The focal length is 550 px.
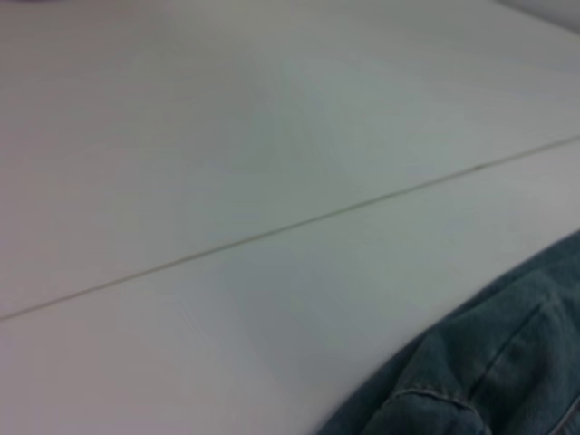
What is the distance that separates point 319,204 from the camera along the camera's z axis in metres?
0.433

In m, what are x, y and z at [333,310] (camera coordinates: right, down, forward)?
(0.030, 0.056, 0.342)

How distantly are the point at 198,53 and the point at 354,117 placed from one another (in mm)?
221

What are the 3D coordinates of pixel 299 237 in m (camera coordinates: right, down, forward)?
(0.011, 0.013, 0.396)

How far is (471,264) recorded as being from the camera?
0.393 metres

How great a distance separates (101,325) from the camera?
317 mm

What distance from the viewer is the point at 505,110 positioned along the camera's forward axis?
618 millimetres

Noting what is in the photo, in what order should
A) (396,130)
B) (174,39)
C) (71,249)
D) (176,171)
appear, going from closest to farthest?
(71,249), (176,171), (396,130), (174,39)

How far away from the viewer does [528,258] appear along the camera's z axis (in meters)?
0.403

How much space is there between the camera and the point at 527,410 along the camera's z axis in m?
0.290

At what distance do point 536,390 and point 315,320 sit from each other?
126mm

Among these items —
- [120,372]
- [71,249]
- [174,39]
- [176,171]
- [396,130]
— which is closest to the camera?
[120,372]

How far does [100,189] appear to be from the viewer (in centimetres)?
42.0

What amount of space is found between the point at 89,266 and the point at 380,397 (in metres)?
0.195

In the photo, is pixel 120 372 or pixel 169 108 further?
pixel 169 108

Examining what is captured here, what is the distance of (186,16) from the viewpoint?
2.507 feet

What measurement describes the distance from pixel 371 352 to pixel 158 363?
0.119 m

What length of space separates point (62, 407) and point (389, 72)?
54.1 centimetres

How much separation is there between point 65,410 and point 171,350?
60mm

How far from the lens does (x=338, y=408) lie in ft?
0.941

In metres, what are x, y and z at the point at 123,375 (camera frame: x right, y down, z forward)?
(-0.084, 0.082, 0.292)

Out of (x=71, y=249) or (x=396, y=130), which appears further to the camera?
(x=396, y=130)

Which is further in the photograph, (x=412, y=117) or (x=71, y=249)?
(x=412, y=117)
